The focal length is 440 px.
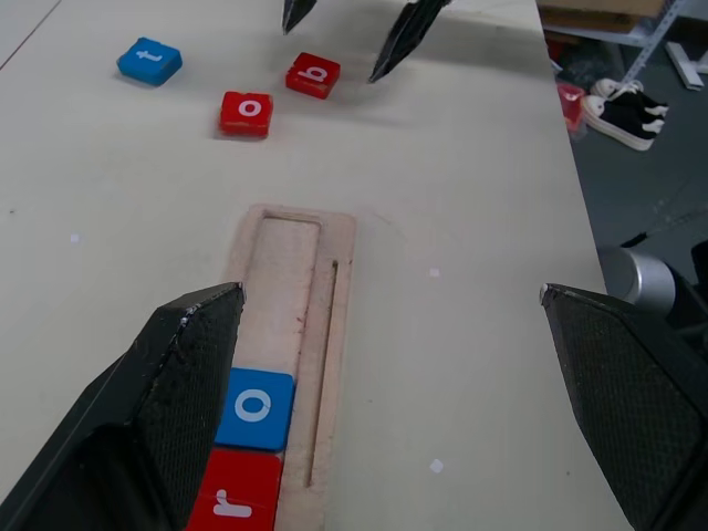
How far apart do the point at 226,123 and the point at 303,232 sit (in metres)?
0.091

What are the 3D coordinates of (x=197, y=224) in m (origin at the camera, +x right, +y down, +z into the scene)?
(-0.083, -0.023, 0.232)

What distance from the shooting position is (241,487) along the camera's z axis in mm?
161

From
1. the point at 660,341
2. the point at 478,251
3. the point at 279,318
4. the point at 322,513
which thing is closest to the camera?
the point at 660,341

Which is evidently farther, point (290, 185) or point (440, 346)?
point (290, 185)

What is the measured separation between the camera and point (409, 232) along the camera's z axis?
0.244 m

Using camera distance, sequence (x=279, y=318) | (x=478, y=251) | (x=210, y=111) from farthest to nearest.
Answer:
(x=210, y=111)
(x=478, y=251)
(x=279, y=318)

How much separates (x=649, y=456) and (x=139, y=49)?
33.8 centimetres

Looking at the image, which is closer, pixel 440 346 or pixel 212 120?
pixel 440 346

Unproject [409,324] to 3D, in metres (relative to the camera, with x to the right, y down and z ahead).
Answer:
(0.028, 0.028, 0.214)

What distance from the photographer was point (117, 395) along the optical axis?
6.1 centimetres

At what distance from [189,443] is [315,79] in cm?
27.2

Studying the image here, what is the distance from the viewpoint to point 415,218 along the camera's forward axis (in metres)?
0.250

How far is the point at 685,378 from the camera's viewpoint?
0.062 meters

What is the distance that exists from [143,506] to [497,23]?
17.16 inches

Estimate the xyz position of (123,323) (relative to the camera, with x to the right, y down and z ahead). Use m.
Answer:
(-0.106, 0.026, 0.200)

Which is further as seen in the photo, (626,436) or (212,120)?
(212,120)

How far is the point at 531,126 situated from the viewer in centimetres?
30.9

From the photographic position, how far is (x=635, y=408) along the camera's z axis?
69mm

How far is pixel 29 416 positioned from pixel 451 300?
19.4cm

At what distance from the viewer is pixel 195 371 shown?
75 mm

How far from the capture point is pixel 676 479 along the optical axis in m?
0.061

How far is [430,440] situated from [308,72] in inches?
9.60
